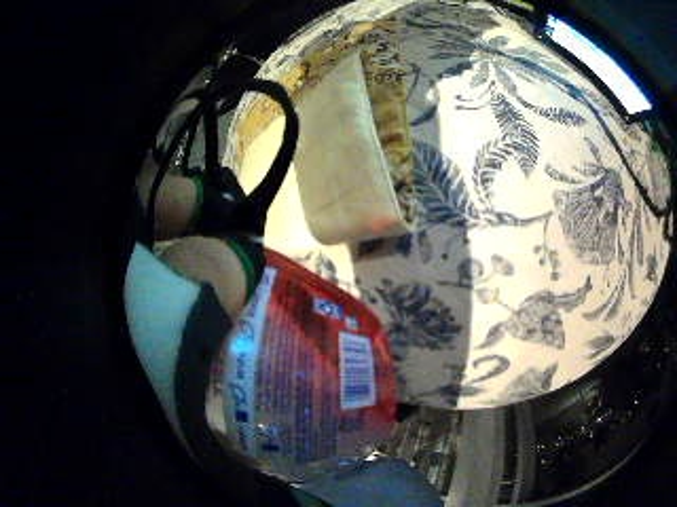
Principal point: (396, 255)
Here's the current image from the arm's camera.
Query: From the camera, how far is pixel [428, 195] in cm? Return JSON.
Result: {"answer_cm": 12}
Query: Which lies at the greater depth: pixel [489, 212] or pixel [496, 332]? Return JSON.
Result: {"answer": "pixel [496, 332]"}
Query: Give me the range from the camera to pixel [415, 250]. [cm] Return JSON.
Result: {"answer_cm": 13}
